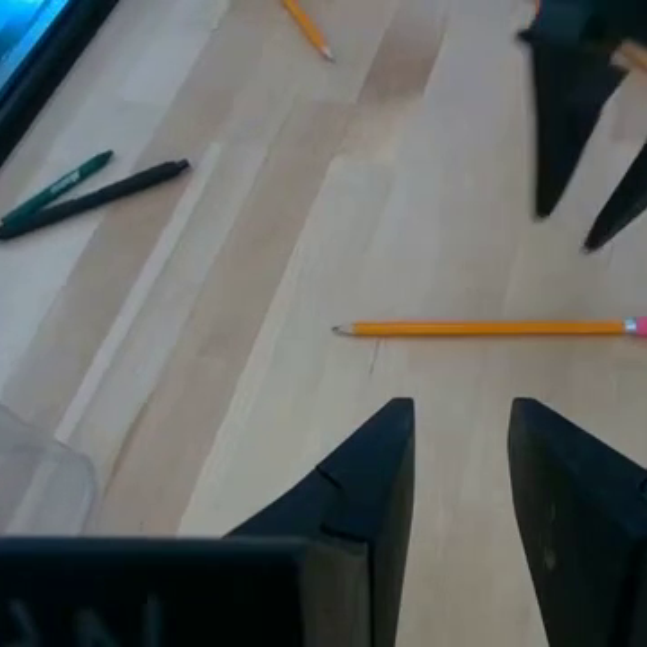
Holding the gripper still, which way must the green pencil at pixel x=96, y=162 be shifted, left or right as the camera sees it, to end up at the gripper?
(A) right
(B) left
(A) right
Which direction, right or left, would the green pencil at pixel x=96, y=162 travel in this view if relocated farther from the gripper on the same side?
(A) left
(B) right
(A) left
